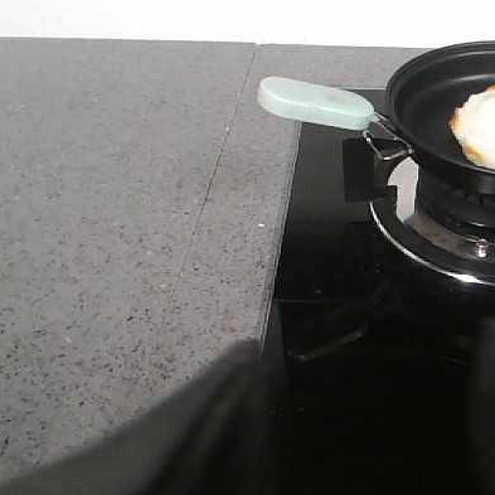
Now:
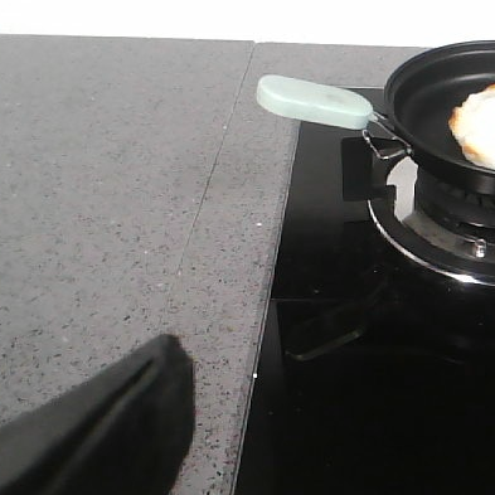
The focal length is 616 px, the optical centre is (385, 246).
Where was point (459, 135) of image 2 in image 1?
[459, 135]
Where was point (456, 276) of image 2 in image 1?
[458, 276]
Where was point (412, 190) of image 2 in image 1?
[413, 191]
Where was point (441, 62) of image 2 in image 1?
[441, 63]
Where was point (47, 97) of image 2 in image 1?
[50, 100]
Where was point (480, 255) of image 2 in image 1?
[481, 254]
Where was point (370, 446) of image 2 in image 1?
[373, 445]
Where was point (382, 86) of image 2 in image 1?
[383, 87]
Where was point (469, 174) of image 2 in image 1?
[469, 174]
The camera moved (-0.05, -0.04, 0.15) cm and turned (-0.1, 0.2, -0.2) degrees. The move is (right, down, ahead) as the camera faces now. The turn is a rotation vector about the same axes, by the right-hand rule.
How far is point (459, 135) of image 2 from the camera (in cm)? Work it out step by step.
Same point in image 1: (459, 135)
Lens distortion: small
Without the rotation = (459, 135) rotated by (0.1, -0.2, 0.2) degrees = (457, 134)
Disparity in x = 457 - 459 = -2 px, too small to triangulate
Depth ~ 38.1 cm
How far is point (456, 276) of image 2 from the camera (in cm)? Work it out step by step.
Same point in image 1: (458, 276)
Lens distortion: small
Without the rotation = (458, 276) rotated by (0.1, -0.2, 0.2) degrees = (456, 275)
Disparity in y = 275 - 276 = -1 px, too small to triangulate
Depth ~ 38.0 cm
